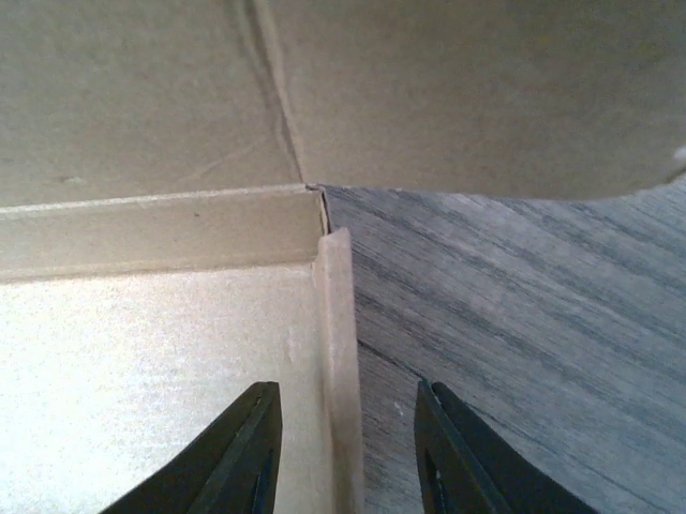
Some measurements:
[request] right shift needed to reach the paper box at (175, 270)? Yes or no?
[reply] no
[request] How far should I advance the hand so its fingertips are level with the paper box? Round it.
[reply] approx. 4 cm
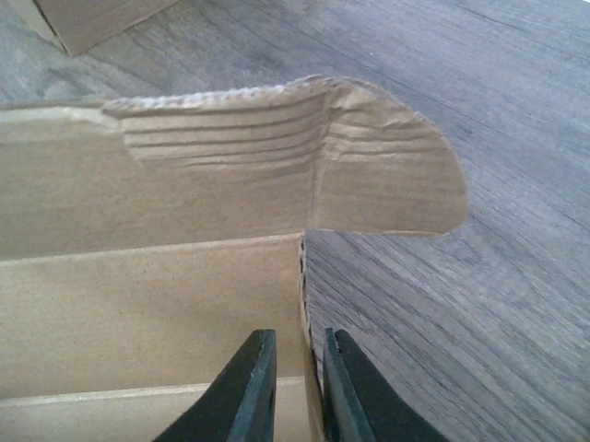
[request] right shift needed to reach the box at (157, 215)? Yes or no?
[reply] no
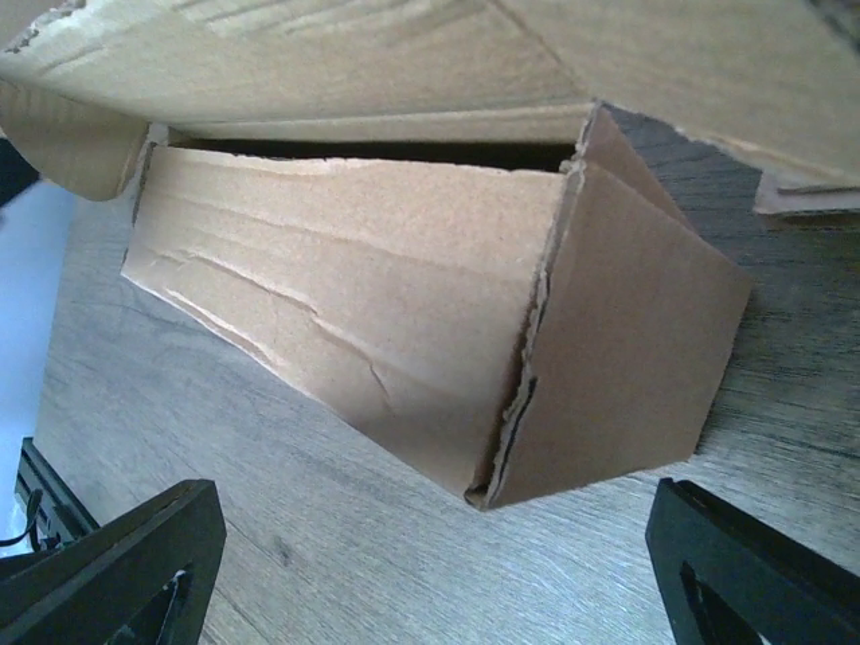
[request] right shift needed to reach the box at (520, 328)? Yes or no?
[reply] yes
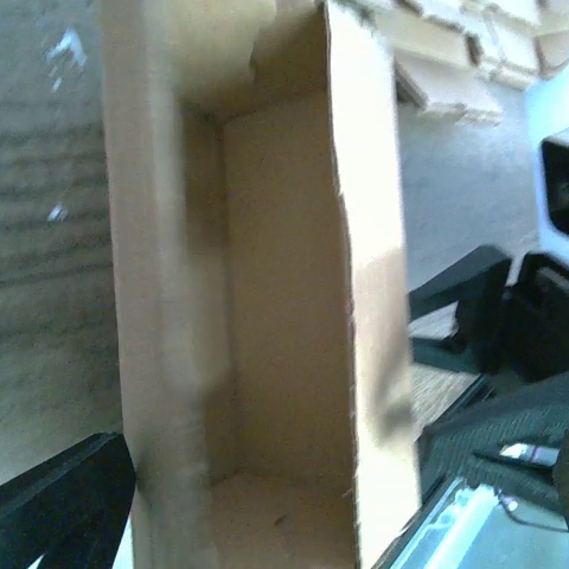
[request] right shift needed to reach the box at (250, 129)? Yes or no?
[reply] no
